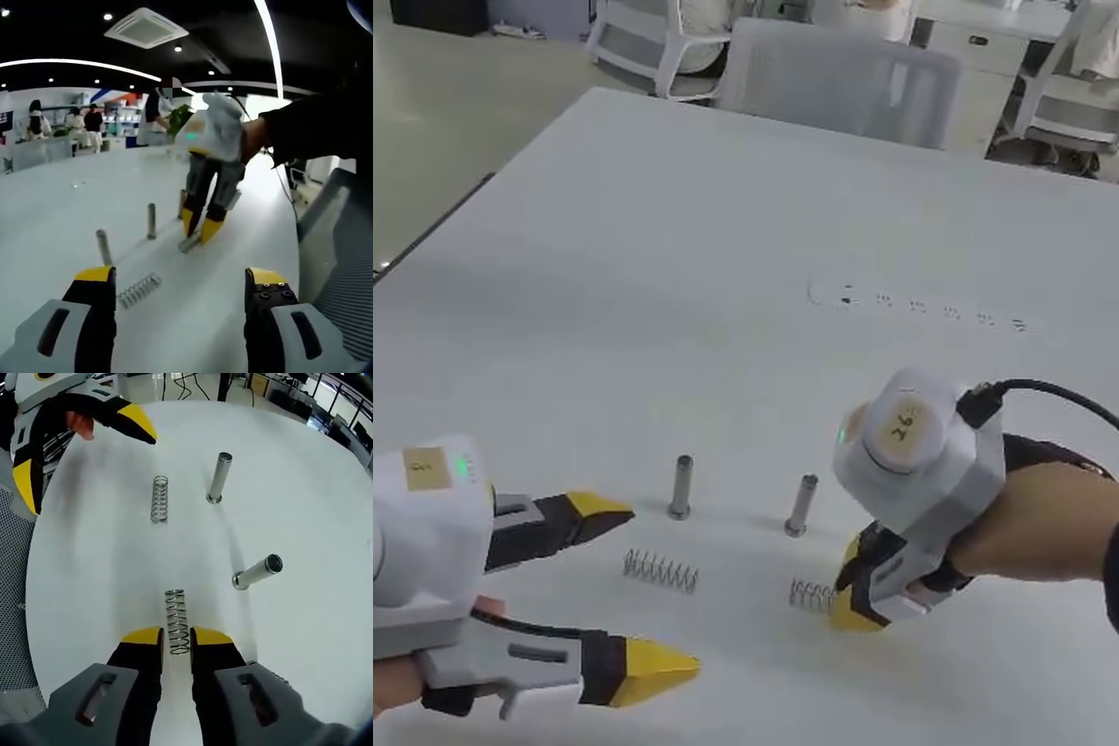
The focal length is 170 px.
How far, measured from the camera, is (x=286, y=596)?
0.448 ft

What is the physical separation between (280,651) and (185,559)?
12.8 centimetres

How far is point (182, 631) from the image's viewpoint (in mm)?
123

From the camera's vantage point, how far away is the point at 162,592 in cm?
13.2

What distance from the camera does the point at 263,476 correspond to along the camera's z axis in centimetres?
18.4

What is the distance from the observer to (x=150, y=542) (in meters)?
0.146

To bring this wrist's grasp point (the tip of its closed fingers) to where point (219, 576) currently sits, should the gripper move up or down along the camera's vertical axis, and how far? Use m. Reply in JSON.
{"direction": "up", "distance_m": 0.045}

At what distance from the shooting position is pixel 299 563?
0.486 ft

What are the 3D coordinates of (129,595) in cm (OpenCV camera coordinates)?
(-4.7, 3.0, 12.9)

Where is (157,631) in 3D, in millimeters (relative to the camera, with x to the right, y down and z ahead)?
(-18, 48, 100)

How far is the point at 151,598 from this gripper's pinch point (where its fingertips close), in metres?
0.035

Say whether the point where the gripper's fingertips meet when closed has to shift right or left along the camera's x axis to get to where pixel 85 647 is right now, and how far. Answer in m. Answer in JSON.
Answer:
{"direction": "left", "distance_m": 0.080}

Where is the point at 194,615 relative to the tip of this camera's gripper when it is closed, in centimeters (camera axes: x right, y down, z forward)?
(1.5, -1.5, 0.1)

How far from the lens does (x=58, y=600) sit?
0.399ft

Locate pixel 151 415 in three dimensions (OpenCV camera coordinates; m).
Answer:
(-0.062, -0.295, 0.234)

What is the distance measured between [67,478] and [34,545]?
110mm

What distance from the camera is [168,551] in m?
0.144

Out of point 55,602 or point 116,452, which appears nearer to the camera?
point 55,602

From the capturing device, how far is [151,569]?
0.138m

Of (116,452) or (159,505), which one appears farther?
(116,452)

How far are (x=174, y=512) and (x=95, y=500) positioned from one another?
3.70 inches

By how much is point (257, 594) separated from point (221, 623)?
0.042m

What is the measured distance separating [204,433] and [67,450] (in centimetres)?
25.2

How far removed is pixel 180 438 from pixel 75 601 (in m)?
0.256

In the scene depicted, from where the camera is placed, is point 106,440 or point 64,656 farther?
point 106,440
